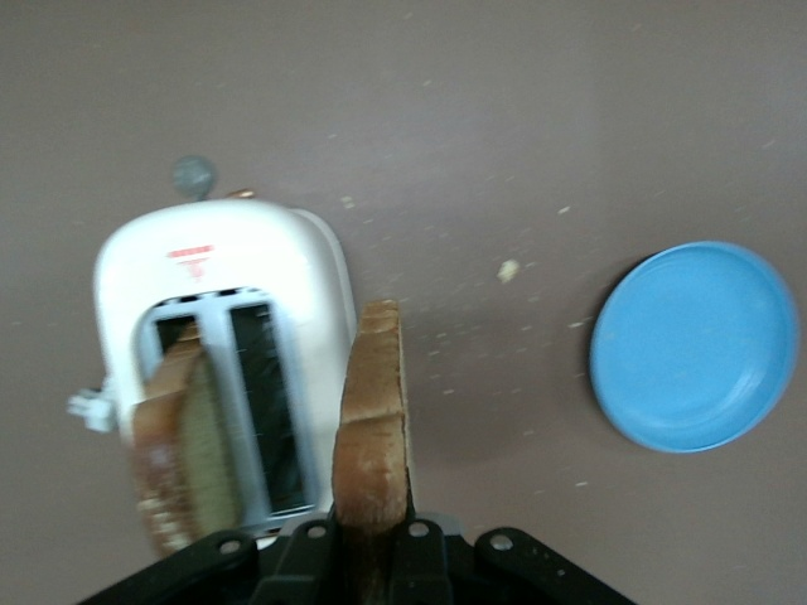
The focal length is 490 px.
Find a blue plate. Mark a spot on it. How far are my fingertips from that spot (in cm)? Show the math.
Where the fingertips would meet: at (376, 492), depth ≈ 16.4 cm
Blue plate: at (696, 339), depth ≈ 46.6 cm
Forward = object depth - fingertip depth = 46.6 - 16.4 = 30.2 cm
Right of the fingertips ≈ 28.8 cm
Down from the fingertips ≈ -3.2 cm
Straight-line distance = √(forward² + right² + down²) = √(30.2² + 28.8² + (-3.2)²) = 41.9 cm
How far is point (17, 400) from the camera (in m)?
0.422
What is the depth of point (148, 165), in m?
0.407
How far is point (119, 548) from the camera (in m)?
0.448
